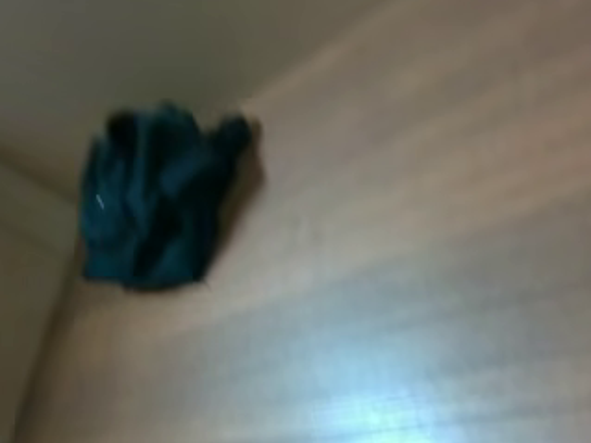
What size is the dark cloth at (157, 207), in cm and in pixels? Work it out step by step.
Real span ≈ 24.8 cm
Edges: (141, 287), (177, 109)
Span in the image = sqrt((177 - 141)^2 + (287 - 109)^2) = 182 px
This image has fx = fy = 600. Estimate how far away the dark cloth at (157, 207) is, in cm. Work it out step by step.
Depth = focal length * real span / span in the image = 600 * 24.8 / 182 = 81.8 cm
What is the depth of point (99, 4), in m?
0.797
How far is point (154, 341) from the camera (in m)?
0.795
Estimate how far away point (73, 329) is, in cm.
100.5
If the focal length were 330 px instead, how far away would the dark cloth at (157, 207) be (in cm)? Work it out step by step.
Depth = focal length * real span / span in the image = 330 * 24.8 / 182 = 45.0 cm
